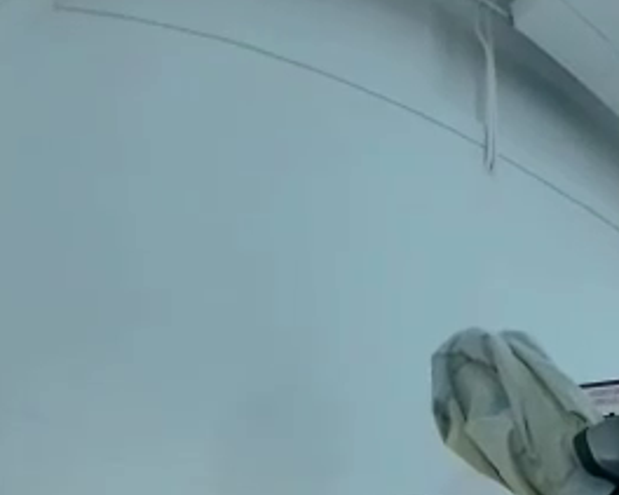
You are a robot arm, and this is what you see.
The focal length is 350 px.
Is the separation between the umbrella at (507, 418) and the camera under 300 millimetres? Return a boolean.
True

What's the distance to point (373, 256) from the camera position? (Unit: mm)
935

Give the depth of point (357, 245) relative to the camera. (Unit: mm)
941

